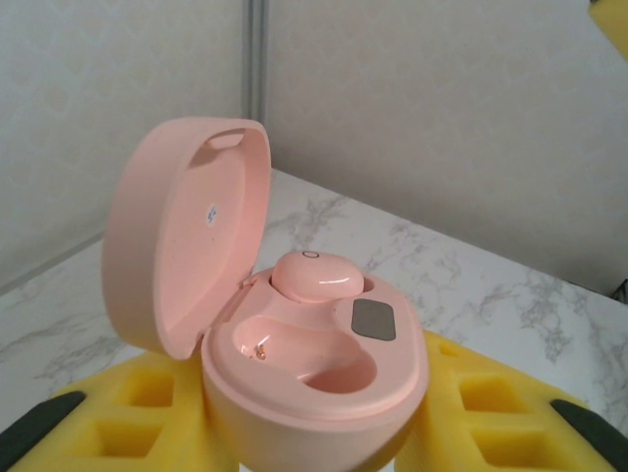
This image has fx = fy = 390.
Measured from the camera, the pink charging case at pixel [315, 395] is 5.4 centimetres away.
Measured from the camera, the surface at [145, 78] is 55.6 centimetres away.
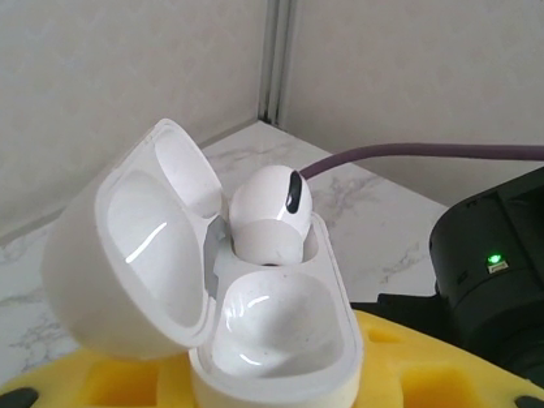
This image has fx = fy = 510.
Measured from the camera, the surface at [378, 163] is 84.2 centimetres away.
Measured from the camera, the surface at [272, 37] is 83.5 centimetres away.
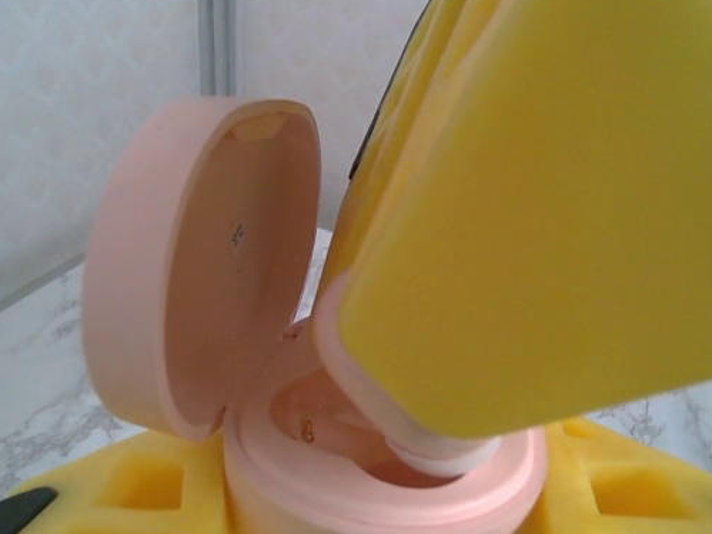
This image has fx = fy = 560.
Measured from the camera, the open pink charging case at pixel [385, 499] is 5.3 centimetres away.
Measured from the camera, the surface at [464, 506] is 5.4 centimetres away.
